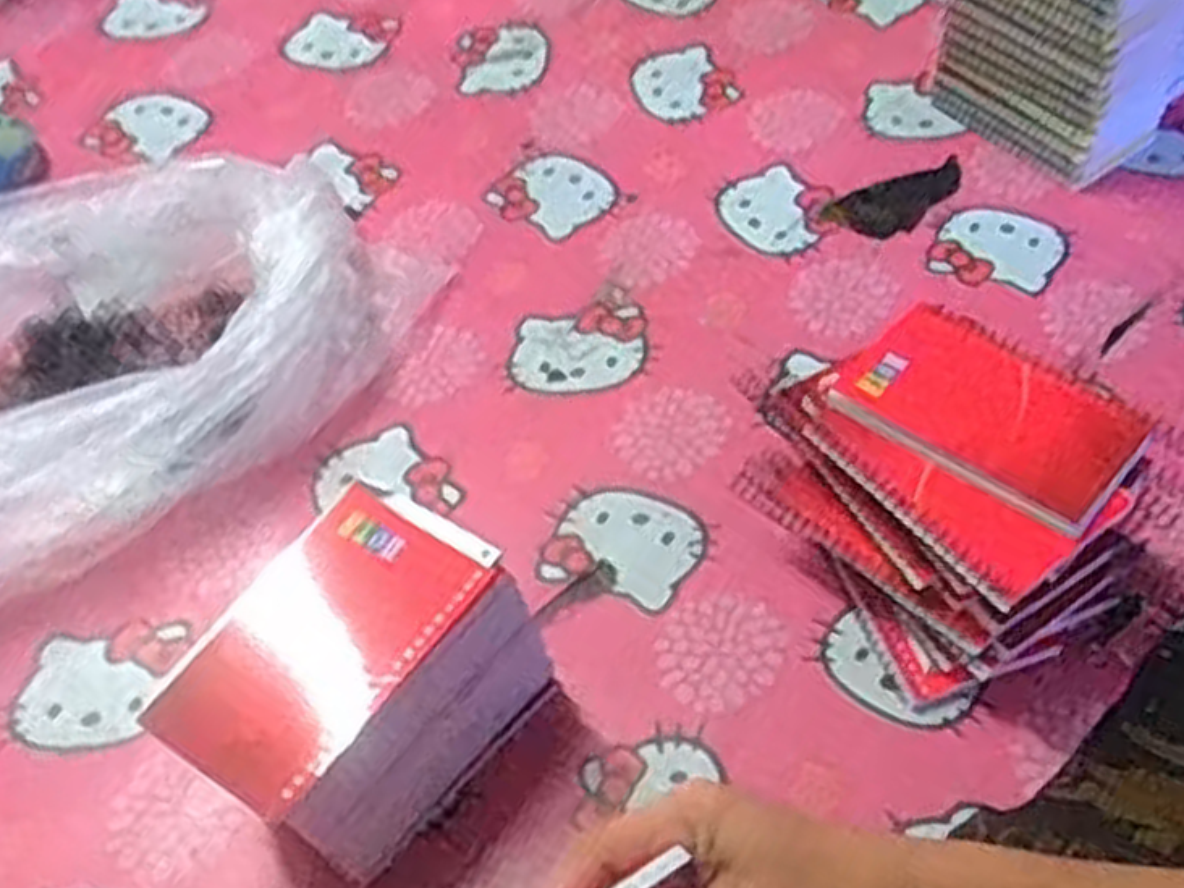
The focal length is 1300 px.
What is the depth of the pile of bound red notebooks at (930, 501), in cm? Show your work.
Opposite edges: (872, 339), (1082, 632)
True span ≈ 17.9 cm
Span in the image = √((1082 − 872)² + (632 − 339)²) = 360 px
Depth = focal length × true span / span in the image = 1300 × 17.9 / 360 = 64.6 cm
